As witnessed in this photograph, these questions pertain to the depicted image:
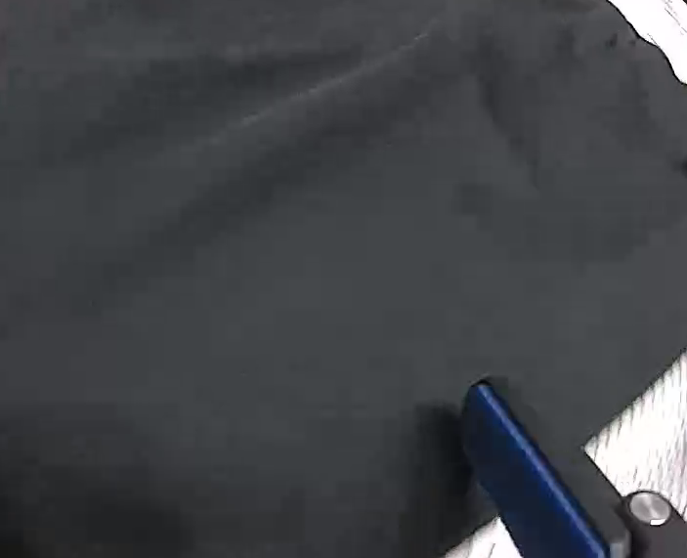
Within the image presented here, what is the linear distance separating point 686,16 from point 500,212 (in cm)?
70.3

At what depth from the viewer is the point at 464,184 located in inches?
9.13

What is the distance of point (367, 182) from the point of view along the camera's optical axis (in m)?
0.212

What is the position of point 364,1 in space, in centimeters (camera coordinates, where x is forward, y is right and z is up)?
(26.8, 1.5, 13.0)

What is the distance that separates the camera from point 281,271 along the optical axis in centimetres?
17.7

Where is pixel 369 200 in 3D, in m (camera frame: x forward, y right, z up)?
(0.208, 0.009, 0.027)

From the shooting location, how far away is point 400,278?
0.637 ft

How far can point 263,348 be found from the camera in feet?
0.527

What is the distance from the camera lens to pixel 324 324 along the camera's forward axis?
0.567 ft

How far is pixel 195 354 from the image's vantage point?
15.1cm

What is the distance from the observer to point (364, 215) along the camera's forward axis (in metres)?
0.203

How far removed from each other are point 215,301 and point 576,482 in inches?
4.19

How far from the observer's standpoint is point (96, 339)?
142 mm

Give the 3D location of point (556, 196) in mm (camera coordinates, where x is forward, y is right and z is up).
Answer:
(248, 93, 33)
